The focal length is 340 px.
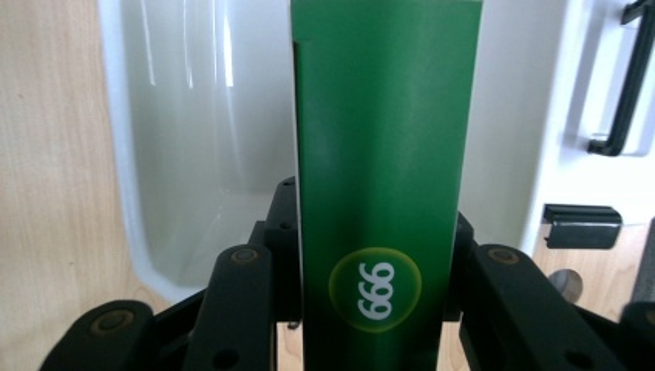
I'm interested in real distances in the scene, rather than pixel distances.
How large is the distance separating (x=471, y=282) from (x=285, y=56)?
8.19 inches

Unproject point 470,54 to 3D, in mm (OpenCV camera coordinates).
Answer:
(24, -22, 56)

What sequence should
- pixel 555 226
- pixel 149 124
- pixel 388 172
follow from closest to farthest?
pixel 388 172, pixel 149 124, pixel 555 226

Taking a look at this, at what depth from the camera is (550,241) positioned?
0.266 meters

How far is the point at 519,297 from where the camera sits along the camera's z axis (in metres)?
0.061

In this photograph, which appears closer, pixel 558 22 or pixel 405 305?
pixel 405 305

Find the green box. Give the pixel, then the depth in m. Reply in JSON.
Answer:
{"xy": [382, 155], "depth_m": 0.061}

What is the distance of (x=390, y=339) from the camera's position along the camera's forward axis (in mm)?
73

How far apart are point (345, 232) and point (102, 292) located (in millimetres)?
277

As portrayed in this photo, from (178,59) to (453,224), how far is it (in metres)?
0.219

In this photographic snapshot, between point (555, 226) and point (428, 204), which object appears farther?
point (555, 226)

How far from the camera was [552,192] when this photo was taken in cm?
26.5

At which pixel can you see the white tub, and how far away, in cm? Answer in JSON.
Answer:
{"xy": [186, 139], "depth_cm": 23.6}

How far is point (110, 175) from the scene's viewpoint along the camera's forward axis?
242 millimetres

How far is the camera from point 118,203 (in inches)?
9.74

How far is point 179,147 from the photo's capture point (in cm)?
23.4

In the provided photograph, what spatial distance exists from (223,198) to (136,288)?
0.336 ft

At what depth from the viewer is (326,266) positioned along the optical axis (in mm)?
68

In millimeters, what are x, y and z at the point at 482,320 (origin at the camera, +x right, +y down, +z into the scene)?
(31, 27, 67)
